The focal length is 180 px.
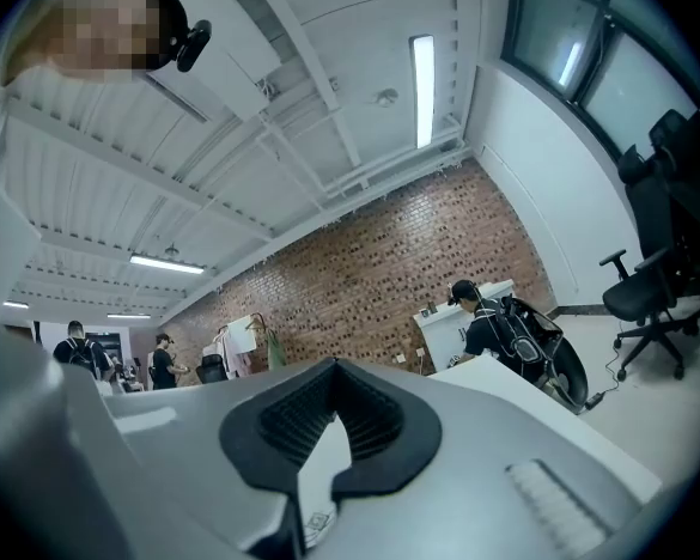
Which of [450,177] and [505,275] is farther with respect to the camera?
[450,177]

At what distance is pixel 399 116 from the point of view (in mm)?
1553

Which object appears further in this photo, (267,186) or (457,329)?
(267,186)

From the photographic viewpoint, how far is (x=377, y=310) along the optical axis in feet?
7.125

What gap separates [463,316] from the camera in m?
1.527

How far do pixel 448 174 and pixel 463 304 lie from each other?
191.6 cm

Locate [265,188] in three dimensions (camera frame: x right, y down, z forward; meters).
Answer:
(-1.055, -1.143, 1.957)

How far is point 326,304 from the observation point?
93.17 inches

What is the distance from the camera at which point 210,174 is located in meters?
1.413

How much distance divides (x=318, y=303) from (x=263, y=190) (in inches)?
64.70

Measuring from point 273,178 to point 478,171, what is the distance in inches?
106.27

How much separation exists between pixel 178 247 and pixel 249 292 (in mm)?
1373

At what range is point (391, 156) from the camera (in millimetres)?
1846

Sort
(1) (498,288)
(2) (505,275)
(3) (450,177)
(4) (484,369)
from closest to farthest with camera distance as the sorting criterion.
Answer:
(4) (484,369) → (1) (498,288) → (2) (505,275) → (3) (450,177)

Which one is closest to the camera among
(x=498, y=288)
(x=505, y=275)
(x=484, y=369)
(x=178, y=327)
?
(x=484, y=369)

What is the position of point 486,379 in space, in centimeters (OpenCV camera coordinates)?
(36.6, 26.9, 39.1)

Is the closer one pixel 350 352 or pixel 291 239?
pixel 350 352

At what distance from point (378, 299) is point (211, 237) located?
2.623 m

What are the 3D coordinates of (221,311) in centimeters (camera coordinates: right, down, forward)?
(-238.4, 62.0, 291.0)

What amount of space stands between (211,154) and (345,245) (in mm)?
1865

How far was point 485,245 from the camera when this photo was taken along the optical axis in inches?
74.04

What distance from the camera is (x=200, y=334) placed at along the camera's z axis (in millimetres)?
3054

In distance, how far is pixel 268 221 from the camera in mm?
2585
